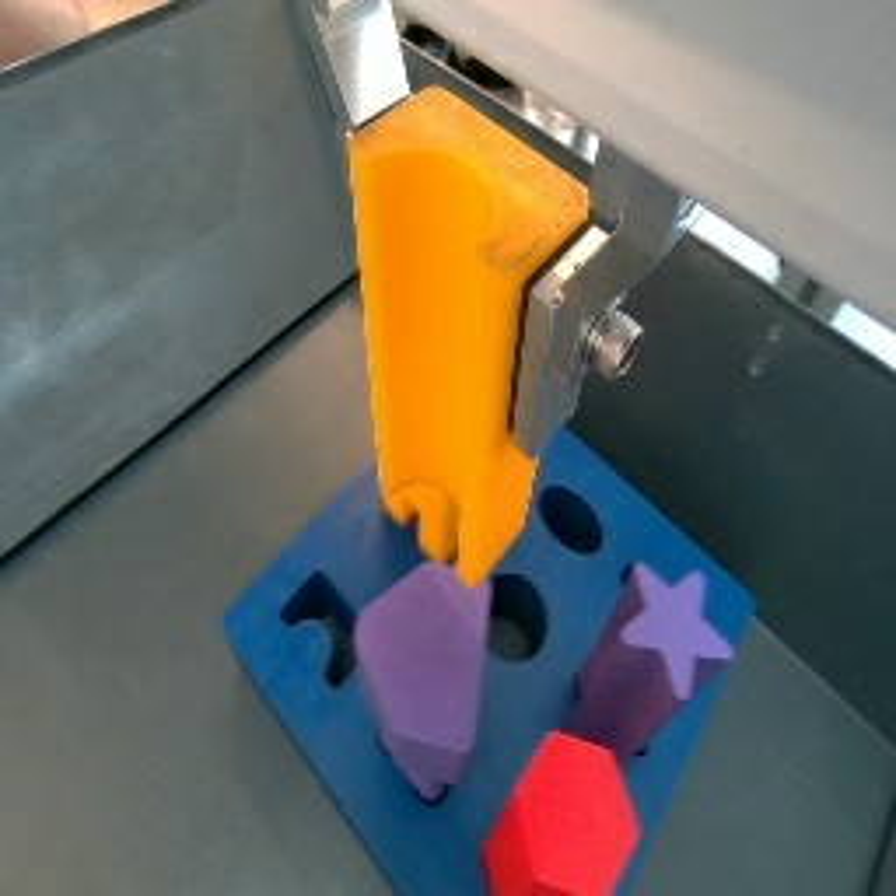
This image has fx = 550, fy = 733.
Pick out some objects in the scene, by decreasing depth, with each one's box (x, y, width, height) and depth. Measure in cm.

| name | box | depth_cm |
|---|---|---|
| blue shape sorter board | [224, 430, 528, 466] | 33.6 |
| purple star block | [567, 564, 168, 196] | 21.2 |
| purple pentagonal block | [354, 564, 136, 238] | 20.7 |
| red hexagonal block | [483, 732, 154, 164] | 18.2 |

